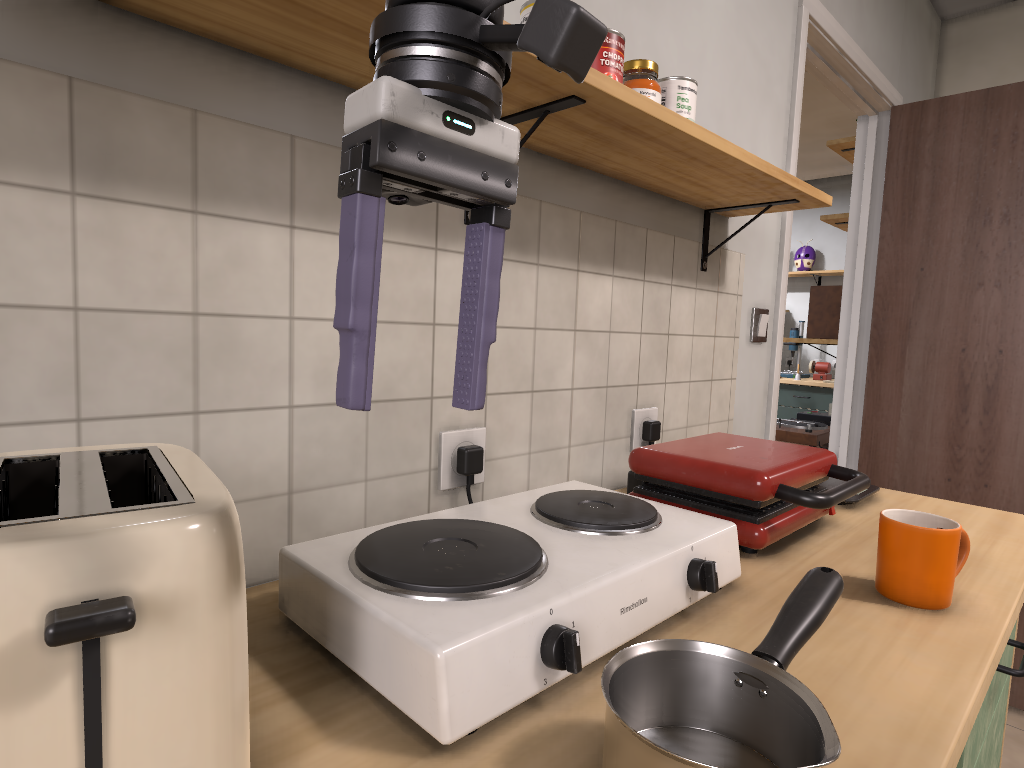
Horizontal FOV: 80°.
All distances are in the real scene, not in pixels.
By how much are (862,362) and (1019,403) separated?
47.5cm

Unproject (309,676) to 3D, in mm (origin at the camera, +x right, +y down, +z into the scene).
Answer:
(-170, 246, 510)

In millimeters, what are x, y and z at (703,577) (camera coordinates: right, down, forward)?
(203, 205, 642)

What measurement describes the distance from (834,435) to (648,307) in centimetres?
155.1

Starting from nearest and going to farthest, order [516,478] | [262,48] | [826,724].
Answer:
[826,724] < [262,48] < [516,478]

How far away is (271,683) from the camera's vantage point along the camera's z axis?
0.498 m

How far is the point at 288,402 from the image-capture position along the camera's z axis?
2.257ft

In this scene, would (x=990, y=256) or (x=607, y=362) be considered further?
(x=990, y=256)

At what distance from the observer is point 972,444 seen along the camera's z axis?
200.5 cm

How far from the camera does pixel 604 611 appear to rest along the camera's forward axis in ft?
1.790

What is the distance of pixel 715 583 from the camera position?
2.090ft

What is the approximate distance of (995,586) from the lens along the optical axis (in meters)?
0.763

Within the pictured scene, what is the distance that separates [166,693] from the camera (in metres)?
0.313

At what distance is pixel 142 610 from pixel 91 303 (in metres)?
0.364

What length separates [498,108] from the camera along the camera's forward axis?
295 mm

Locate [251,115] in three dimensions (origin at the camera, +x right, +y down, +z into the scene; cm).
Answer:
(-27.2, -28.0, 63.2)

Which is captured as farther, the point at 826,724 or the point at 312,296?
the point at 312,296

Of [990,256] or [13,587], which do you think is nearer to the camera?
[13,587]

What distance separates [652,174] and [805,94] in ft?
9.600

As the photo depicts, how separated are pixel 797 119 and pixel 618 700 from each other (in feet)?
5.226

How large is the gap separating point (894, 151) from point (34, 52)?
243.7 centimetres

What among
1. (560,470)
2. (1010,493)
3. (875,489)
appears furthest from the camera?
(1010,493)

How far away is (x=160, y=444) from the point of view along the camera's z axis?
0.507m
